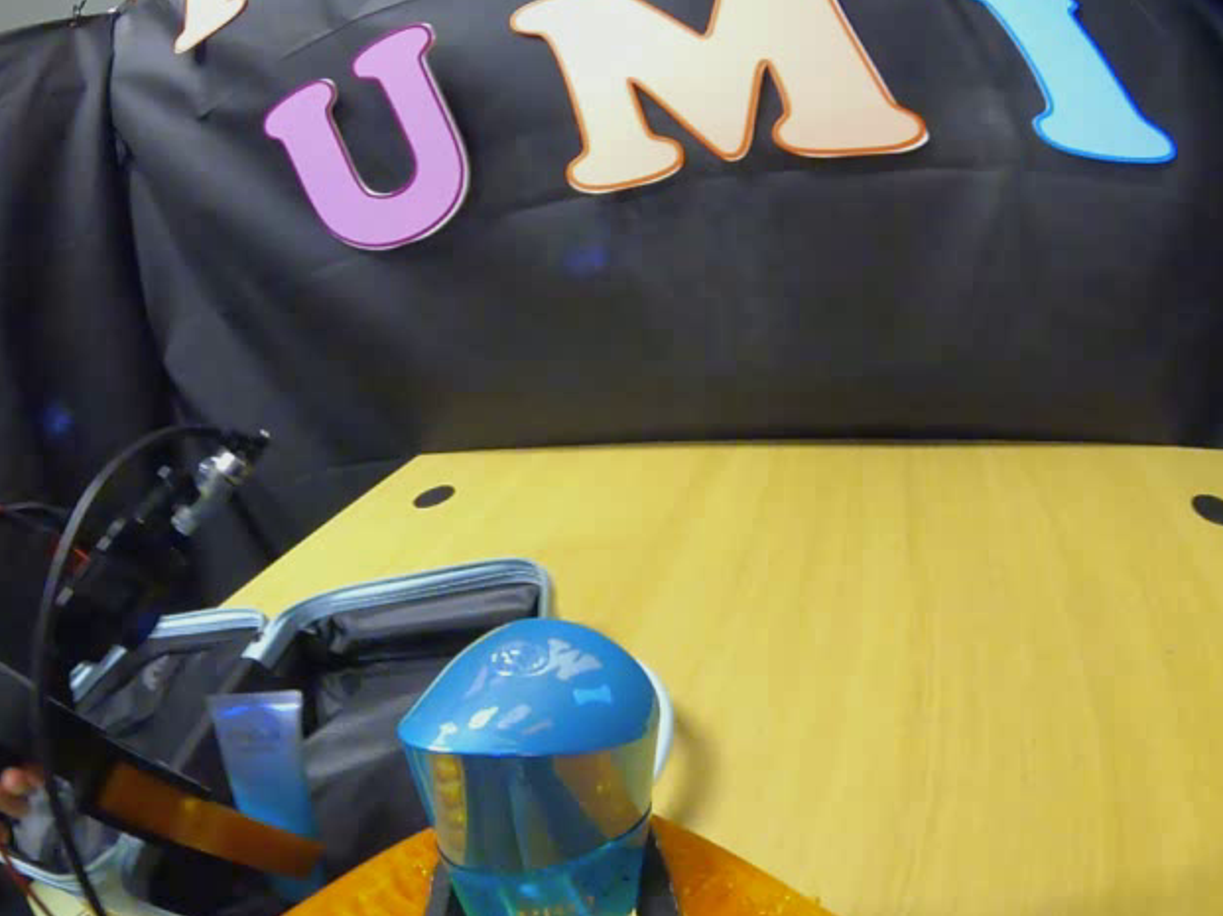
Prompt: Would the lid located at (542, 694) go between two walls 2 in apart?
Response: yes

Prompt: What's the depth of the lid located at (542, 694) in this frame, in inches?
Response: I'd say 3.7 in.

